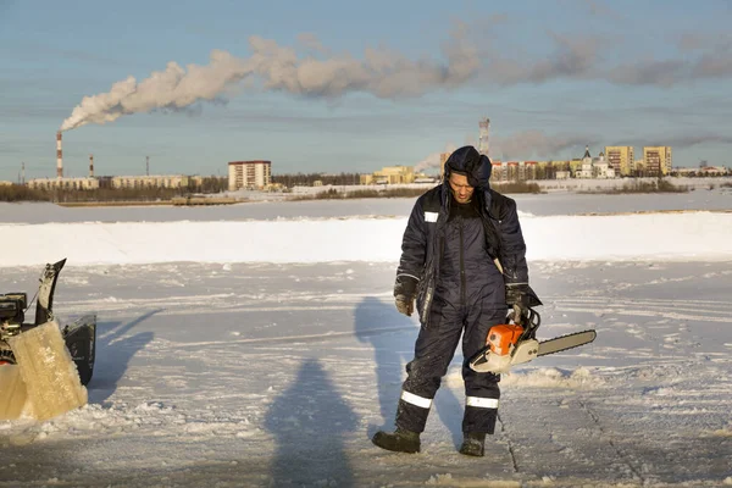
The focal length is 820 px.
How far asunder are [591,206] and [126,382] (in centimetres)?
3607

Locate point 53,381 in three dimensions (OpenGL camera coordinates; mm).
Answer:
(-1876, -823, -4906)

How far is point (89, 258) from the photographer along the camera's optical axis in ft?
55.9

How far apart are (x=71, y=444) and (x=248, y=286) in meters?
8.21

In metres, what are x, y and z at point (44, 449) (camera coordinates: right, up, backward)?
(-1.72, -1.10, -4.39)

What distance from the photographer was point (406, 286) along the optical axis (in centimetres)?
428

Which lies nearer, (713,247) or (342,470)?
(342,470)

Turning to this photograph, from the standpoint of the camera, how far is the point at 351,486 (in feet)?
12.4

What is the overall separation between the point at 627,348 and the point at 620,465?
3.44 metres

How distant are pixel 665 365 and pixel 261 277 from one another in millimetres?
8533

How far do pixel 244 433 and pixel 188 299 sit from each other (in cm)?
676

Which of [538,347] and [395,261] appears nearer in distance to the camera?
[538,347]

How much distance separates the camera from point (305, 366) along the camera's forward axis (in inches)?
260

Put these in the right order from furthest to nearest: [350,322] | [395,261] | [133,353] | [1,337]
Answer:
[395,261] → [350,322] → [133,353] → [1,337]

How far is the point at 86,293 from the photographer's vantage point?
11914mm

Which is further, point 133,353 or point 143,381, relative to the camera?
point 133,353

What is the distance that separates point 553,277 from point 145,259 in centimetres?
845

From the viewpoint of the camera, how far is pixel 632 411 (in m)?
5.02

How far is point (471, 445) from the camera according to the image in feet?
13.8

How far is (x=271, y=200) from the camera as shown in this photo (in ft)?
199

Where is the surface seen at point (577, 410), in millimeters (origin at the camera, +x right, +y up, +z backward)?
(1308, -1029, -5059)

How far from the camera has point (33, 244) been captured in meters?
17.2

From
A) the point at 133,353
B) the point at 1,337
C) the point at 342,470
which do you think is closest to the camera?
the point at 342,470
